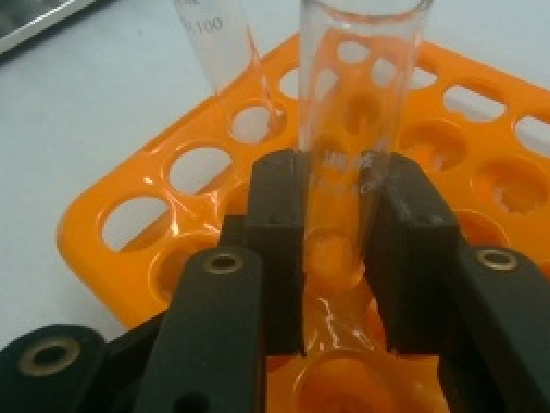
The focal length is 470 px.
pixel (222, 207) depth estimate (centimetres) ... 12
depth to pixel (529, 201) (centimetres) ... 11
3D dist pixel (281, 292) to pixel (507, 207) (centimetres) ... 7
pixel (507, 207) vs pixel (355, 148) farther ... pixel (507, 207)
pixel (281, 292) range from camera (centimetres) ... 8
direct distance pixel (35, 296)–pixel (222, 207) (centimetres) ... 9
